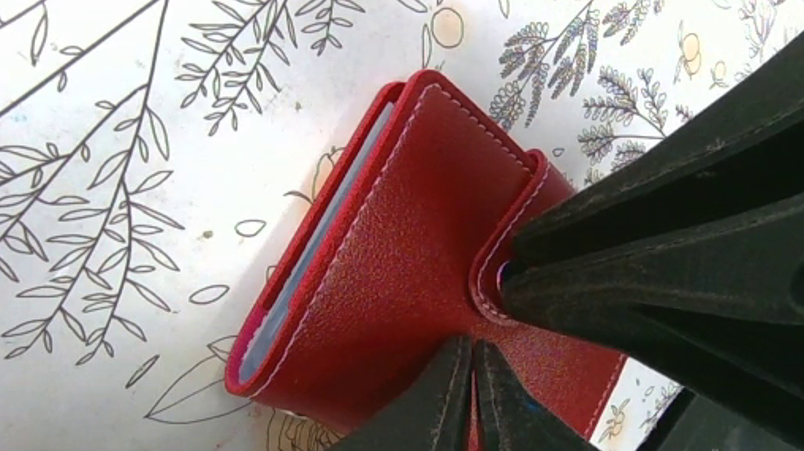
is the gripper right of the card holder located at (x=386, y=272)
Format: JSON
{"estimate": true}
